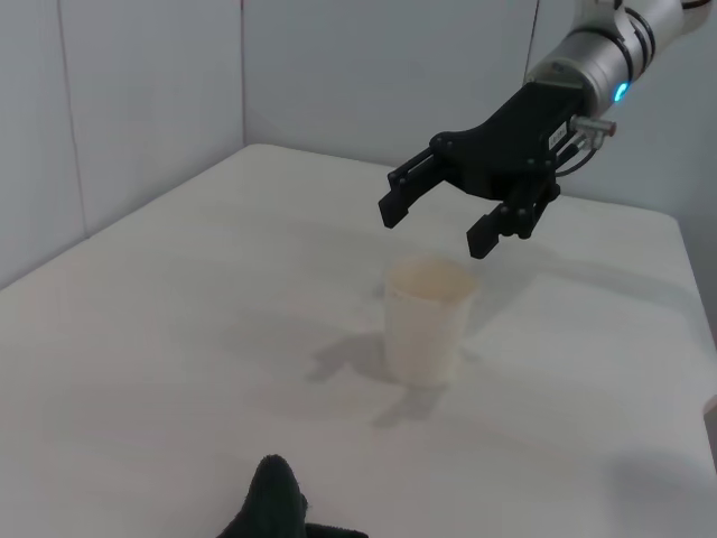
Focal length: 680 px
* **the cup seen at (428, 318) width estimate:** 62 mm
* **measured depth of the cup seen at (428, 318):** 478 mm
